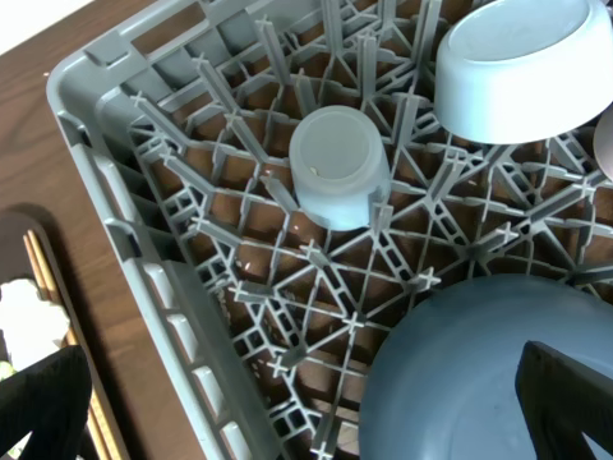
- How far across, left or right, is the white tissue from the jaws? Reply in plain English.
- Just about 24.2 centimetres left.
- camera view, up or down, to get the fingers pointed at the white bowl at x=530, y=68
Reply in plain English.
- Nudge it up.
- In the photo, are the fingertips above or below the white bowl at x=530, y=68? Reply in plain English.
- In the photo, the fingertips are below the white bowl at x=530, y=68.
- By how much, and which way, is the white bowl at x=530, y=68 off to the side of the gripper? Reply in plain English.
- From here, 12.6 centimetres right.
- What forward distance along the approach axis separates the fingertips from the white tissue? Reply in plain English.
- It's 21.9 centimetres.
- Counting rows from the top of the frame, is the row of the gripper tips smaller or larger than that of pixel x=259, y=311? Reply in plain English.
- The row number is larger for the gripper tips.
